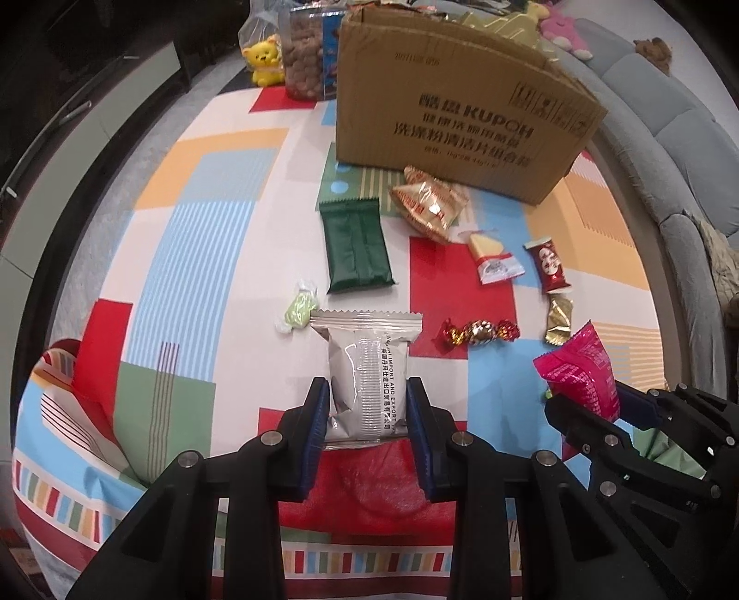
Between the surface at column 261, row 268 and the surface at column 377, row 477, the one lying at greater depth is the surface at column 261, row 268.
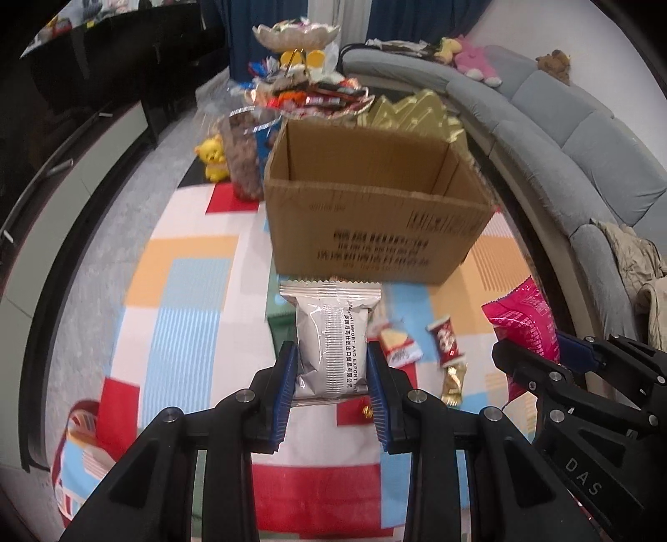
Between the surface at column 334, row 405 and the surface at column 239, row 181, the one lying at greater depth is the surface at column 239, row 181.
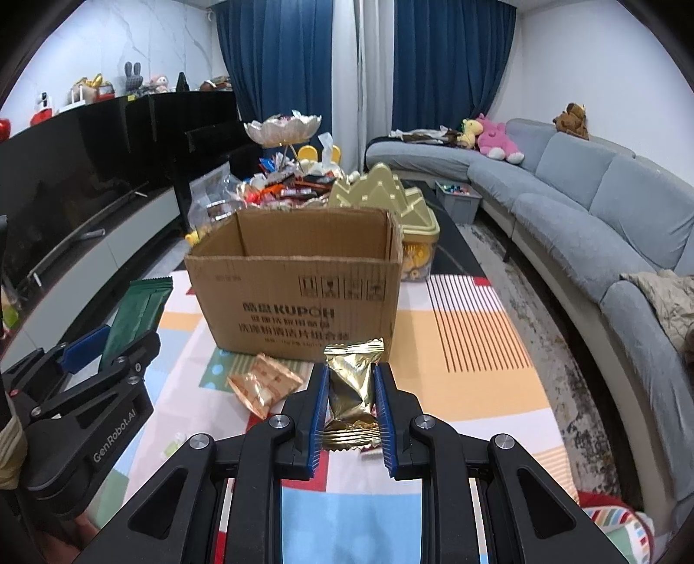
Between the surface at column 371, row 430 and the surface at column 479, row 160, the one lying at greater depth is the surface at column 479, row 160.
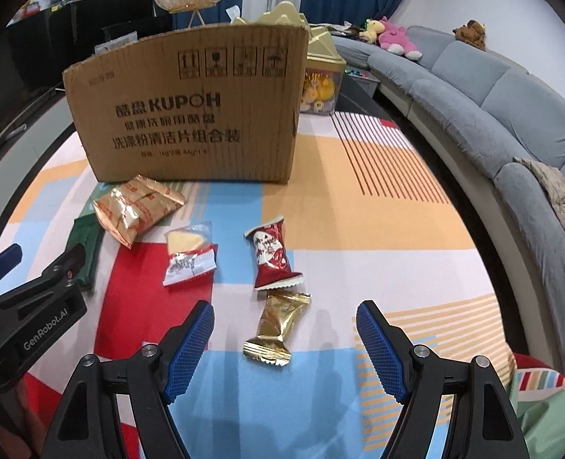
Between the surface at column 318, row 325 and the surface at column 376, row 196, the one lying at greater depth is the surface at column 376, row 196.
